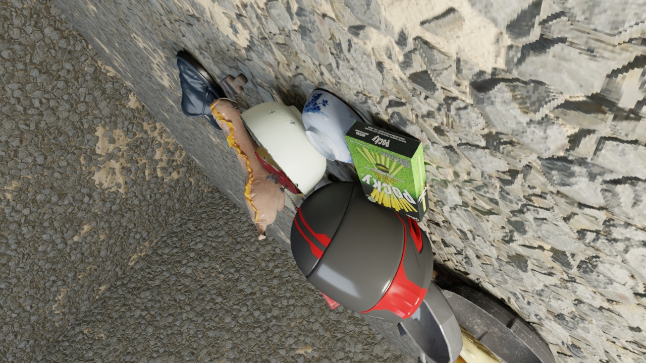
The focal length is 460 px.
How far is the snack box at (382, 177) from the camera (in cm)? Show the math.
Opposite edges: (355, 121), (421, 220)
Real span ≈ 14.2 cm
Apparent span = √((421 − 355)² + (220 − 121)²) = 119 px
Distance = focal length × real span / apparent span = 460 × 14.2 / 119 = 54.9 cm
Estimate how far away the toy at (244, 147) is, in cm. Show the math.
Opposite edges: (214, 100), (265, 237)
Real span ≈ 28.4 cm
Apparent span = √((265 − 214)² + (237 − 100)²) = 146 px
Distance = focal length × real span / apparent span = 460 × 28.4 / 146 = 89.5 cm
